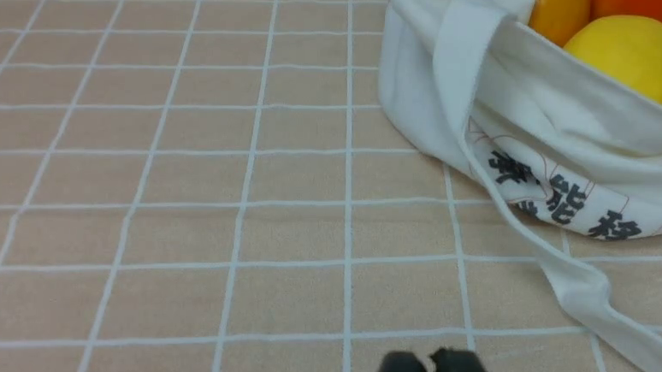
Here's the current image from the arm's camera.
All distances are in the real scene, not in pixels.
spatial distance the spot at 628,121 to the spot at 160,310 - 191 millimeters
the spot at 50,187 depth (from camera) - 360 millimeters
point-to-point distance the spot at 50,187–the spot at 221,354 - 127 millimeters
